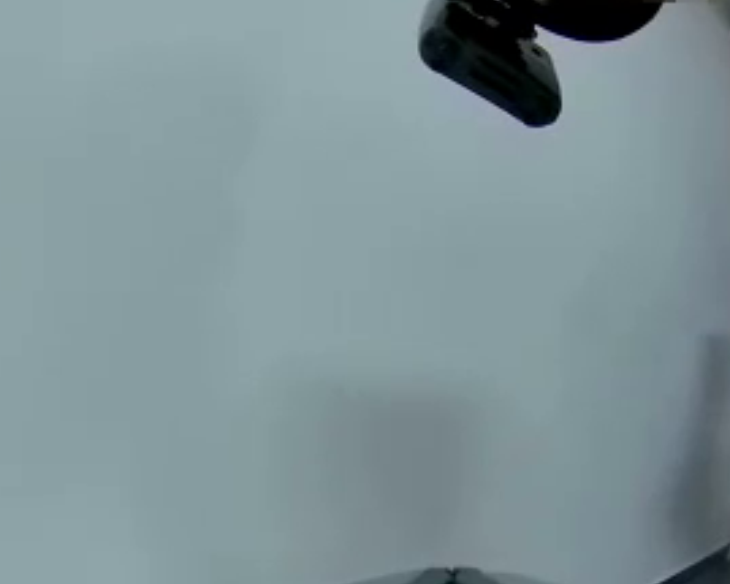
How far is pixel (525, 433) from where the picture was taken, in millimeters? 644 mm.
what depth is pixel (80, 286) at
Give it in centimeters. 42.3 cm.
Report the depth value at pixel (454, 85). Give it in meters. 0.624 m.
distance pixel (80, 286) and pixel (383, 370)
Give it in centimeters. 37.9 cm.
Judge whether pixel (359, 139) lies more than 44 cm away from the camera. Yes.
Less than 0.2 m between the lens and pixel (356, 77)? No.
